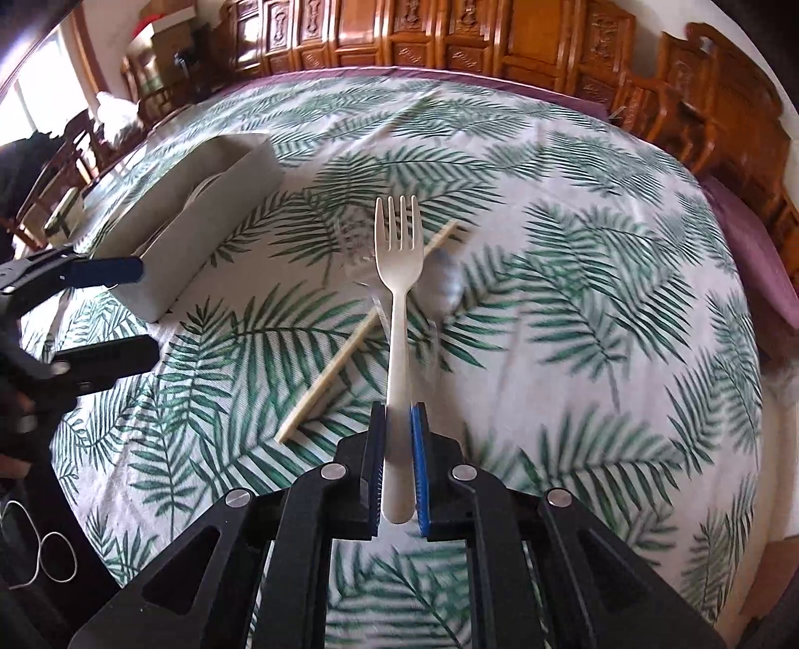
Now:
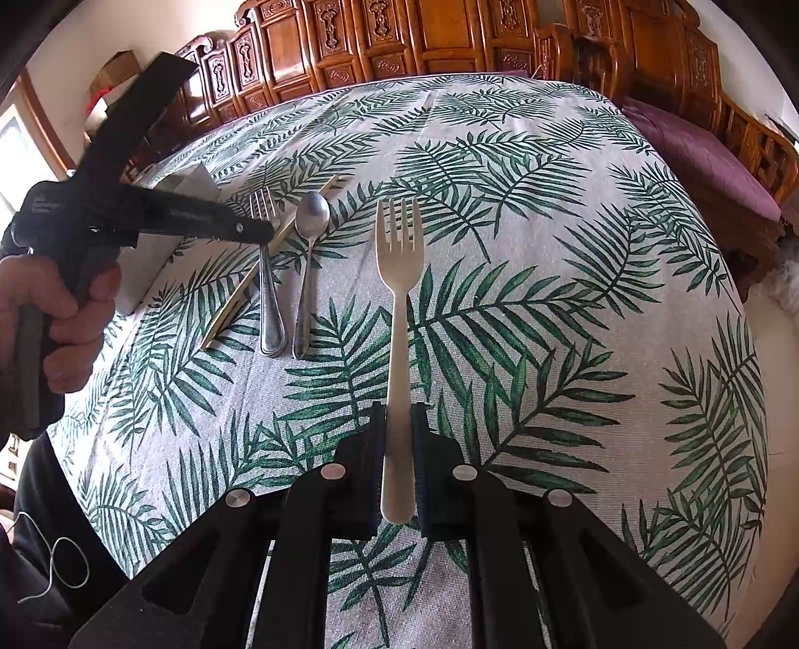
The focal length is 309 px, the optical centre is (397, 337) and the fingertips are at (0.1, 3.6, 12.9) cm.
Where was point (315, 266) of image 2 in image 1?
[444, 368]
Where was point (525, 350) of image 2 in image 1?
[625, 509]
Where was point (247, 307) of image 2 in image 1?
[347, 399]
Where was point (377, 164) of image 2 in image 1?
[504, 219]
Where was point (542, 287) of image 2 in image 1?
[648, 445]
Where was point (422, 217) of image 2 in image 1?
[562, 330]
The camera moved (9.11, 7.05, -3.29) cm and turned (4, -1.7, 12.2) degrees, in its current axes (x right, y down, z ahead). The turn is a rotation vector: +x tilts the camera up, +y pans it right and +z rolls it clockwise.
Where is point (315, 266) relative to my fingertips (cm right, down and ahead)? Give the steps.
Match in image 1: (444, 368)
Lens distortion: small
Corrected for the turn = (444, 368) rotated by (-4, 1.7, -12.2) degrees = (462, 378)
Parallax in x = 462 - 315 = 147 px
Pixels from centre = 462 - 397 = 65 px
Depth = (focal length · move right - pixels from centre · move ahead) / parallax = (309 · 9.11 - 65 · (-3.29)) / 147 = (2814.99 - (-213.85)) / 147 = 3028.84 / 147 = 20.6 cm
Right of the camera ≈ -5.7 cm
Down from the camera ≈ -4.9 cm
From the fingertips = (right, down, depth) - fingertips = (-5.7, -4.9, 20.6) - (0.1, 3.6, 12.9) = (-5.8, -8.5, 7.7) cm
Between the fingers? no
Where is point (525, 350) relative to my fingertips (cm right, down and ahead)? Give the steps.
Match in image 1: (625, 509)
Lens distortion: too large to triangulate
Estimated depth ≈ 14.3 cm
Right of the camera ≈ 6.3 cm
Down from the camera ≈ 0.7 cm
From the fingertips = (right, down, depth) - fingertips = (6.3, 0.7, 14.3) - (0.1, 3.6, 12.9) = (6.2, -2.9, 1.4) cm
Between the fingers? no
